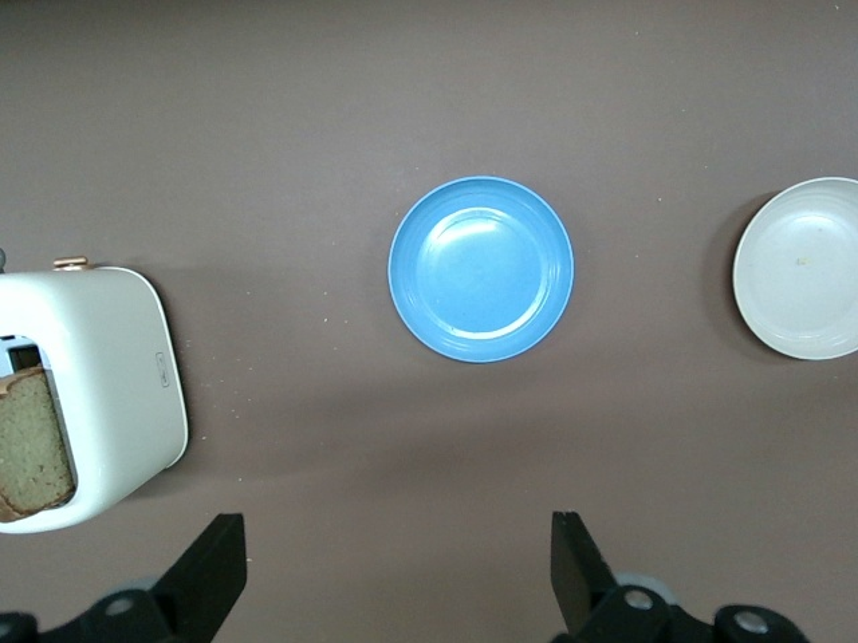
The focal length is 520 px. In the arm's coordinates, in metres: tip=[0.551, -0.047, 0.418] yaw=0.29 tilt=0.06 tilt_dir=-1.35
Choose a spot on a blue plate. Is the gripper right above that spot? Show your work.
Blue plate: pixel (480, 268)
Spot straight below the gripper: (425, 329)
Offset right in the image ≈ 0.061 m
Offset up in the image ≈ 0.064 m
Image right, in the arm's axes = (cos(yaw), sin(yaw)) = (cos(0.29), sin(0.29)) = (0.958, 0.286)
Image up, in the arm's axes = (-sin(yaw), cos(yaw)) = (-0.286, 0.958)
Move = offset right × image right + offset up × image up = 0.061 × (0.958, 0.286) + 0.064 × (-0.286, 0.958) = (0.040, 0.079) m
Target = tip + move = (0.551, -0.047) + (0.040, 0.079) = (0.591, 0.032) m
Distance to move = √(0.040² + 0.079²) = 0.089 m
Lined up (within 0.02 m)? 0.089 ≥ 0.02, so no
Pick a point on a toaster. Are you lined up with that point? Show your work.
Toaster: pixel (87, 320)
Spot straight below the gripper: (425, 329)
Offset right in the image ≈ -0.290 m
Offset up in the image ≈ 0.030 m
Image right, in the arm's axes = (cos(yaw), sin(yaw)) = (cos(0.29), sin(0.29)) = (0.958, 0.286)
Image up, in the arm's axes = (-sin(yaw), cos(yaw)) = (-0.286, 0.958)
Move = offset right × image right + offset up × image up = -0.290 × (0.958, 0.286) + 0.030 × (-0.286, 0.958) = (-0.286, -0.054) m
Target = tip + move = (0.551, -0.047) + (-0.286, -0.054) = (0.265, -0.101) m
Distance to move = √((-0.286)² + (-0.054)²) = 0.291 m
Lined up (within 0.02 m)? 0.291 ≥ 0.02, so no
